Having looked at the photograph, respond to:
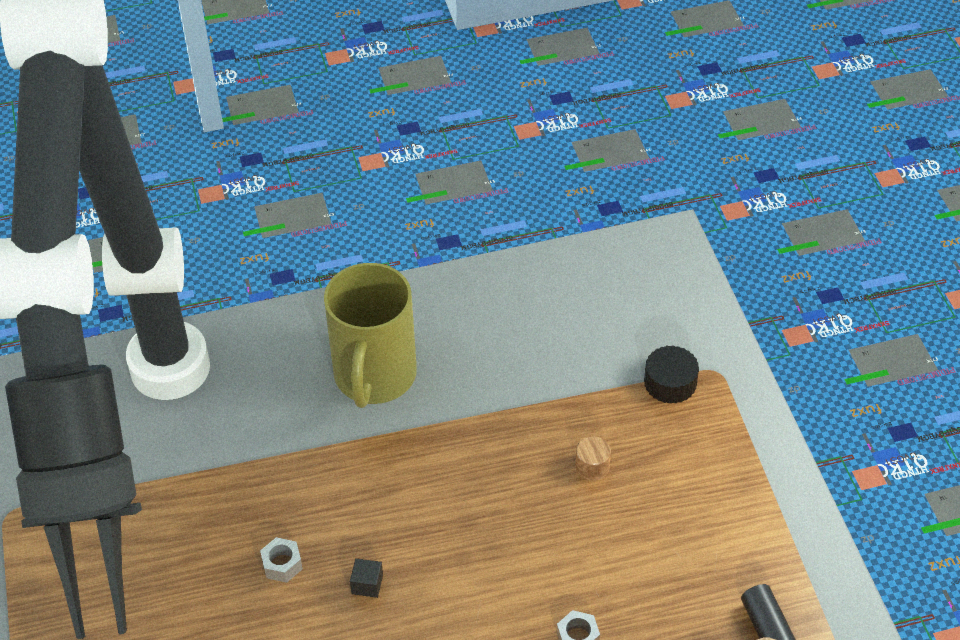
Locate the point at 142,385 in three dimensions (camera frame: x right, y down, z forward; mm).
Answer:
(-316, 61, 1594)

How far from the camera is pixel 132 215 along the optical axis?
1396 millimetres

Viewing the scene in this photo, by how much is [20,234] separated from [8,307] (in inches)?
2.04

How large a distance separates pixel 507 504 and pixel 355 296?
0.244 meters

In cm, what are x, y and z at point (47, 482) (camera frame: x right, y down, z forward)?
(-30.1, 11.3, 118.3)

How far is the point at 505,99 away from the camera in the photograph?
318.9 cm

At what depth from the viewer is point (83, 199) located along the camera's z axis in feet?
9.969

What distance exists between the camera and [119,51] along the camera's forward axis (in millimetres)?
3289

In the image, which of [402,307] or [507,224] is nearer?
[402,307]

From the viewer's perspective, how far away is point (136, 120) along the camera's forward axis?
316.6cm

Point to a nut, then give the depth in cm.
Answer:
(279,550), 148.7 cm

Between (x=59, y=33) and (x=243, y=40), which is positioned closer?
(x=59, y=33)

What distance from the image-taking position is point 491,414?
158.7 centimetres

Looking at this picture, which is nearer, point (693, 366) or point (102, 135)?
point (102, 135)

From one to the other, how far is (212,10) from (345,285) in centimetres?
192.5

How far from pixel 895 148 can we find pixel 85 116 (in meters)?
2.120

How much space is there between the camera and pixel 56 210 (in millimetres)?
1186

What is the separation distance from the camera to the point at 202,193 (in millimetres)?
3044

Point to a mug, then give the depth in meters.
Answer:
(373, 350), 1.538 meters
